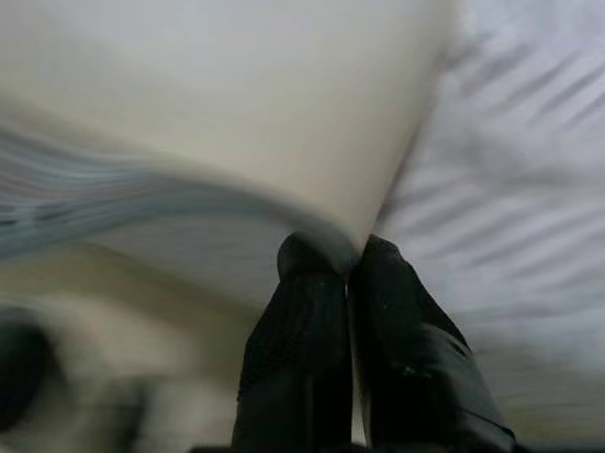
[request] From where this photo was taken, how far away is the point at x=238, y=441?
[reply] 0.07 metres
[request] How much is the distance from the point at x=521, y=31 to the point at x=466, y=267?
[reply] 0.10 metres
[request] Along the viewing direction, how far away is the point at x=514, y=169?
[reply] 0.17 metres
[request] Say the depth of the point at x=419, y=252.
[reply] 0.17 metres
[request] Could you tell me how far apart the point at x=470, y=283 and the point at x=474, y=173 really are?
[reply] 0.04 metres
